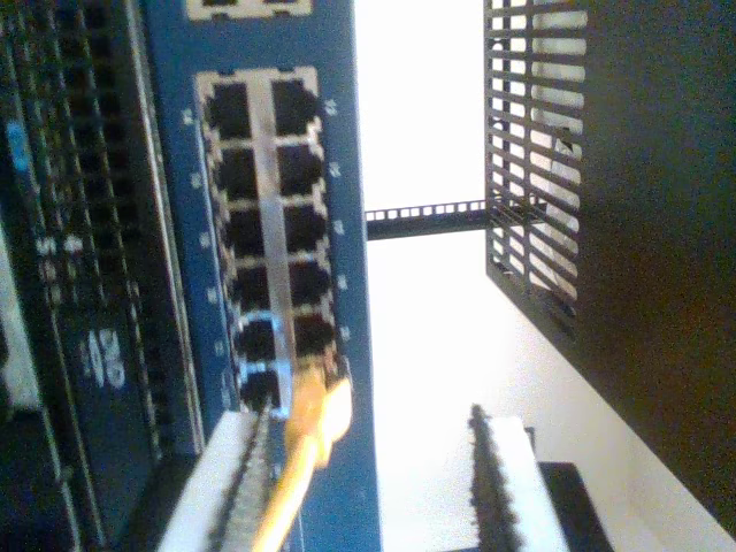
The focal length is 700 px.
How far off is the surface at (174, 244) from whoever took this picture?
15.7 cm
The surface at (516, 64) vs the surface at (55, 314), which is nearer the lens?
the surface at (55, 314)
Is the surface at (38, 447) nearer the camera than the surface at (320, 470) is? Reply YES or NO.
YES
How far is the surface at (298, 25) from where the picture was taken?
14.9 cm
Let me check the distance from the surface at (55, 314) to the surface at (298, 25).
8.0 cm
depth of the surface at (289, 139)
15.6 cm
